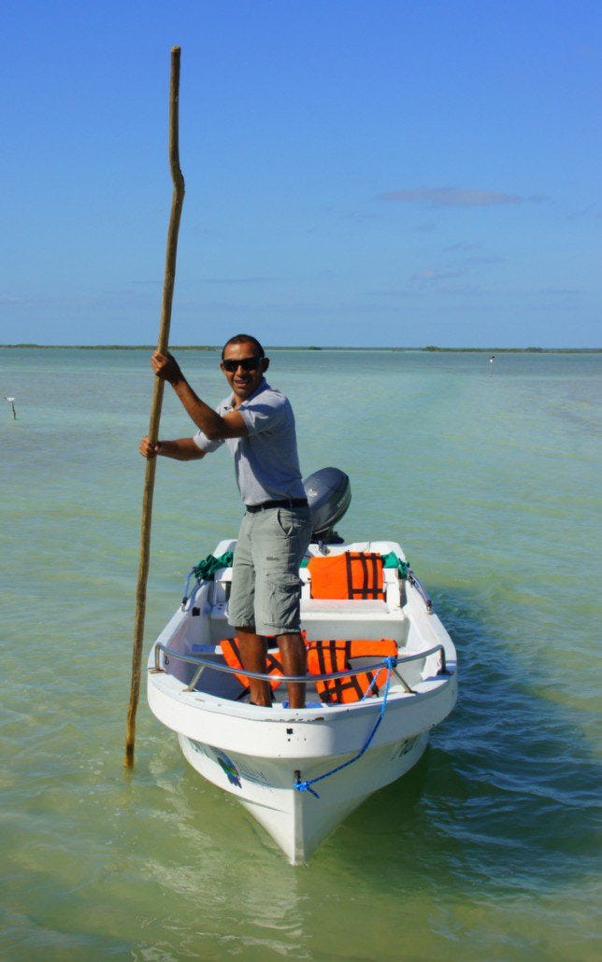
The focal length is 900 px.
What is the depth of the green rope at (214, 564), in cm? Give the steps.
Opposite edges: (195, 578), (233, 551)
True span: about 36.5 cm
Span in pixels = sqrt((233 - 195)^2 + (578 - 551)^2) = 47 px
Distance from the camera = focal length * true span / span in pixels = 900 * 36.5 / 47 = 698.9 cm
